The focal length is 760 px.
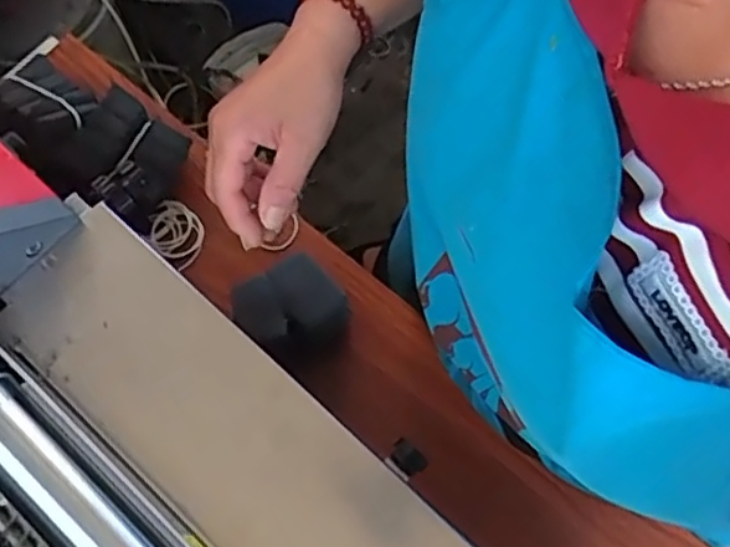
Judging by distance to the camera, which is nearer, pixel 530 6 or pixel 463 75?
pixel 530 6

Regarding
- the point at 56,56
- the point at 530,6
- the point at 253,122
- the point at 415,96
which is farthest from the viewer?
the point at 56,56

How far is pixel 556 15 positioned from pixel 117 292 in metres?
0.331

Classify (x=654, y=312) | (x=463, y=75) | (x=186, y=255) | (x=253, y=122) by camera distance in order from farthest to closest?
(x=186, y=255)
(x=253, y=122)
(x=463, y=75)
(x=654, y=312)

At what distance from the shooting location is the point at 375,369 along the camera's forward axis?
0.645 meters

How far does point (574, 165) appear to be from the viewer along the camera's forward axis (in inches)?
9.92

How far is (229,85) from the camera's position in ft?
4.900

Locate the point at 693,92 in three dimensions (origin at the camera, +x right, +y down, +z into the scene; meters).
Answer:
(0.090, -0.050, 0.208)

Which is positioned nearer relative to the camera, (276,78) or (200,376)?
(276,78)

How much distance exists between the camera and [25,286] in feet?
1.587

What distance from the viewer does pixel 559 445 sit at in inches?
10.98

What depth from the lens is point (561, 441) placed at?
10.86 inches

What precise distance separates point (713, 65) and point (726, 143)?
2.8cm

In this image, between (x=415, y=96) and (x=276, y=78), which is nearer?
(x=415, y=96)

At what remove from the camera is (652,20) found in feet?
0.743

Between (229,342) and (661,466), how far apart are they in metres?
0.330

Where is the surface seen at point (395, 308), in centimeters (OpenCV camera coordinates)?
(2.6, 3.1, 65.9)

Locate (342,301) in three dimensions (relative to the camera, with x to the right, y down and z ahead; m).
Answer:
(-0.018, 0.022, 0.590)

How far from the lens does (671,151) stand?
20.5 cm

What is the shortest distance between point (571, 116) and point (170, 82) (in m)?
1.282

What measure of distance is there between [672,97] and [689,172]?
24 millimetres

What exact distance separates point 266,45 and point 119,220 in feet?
3.597

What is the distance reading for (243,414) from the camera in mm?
528
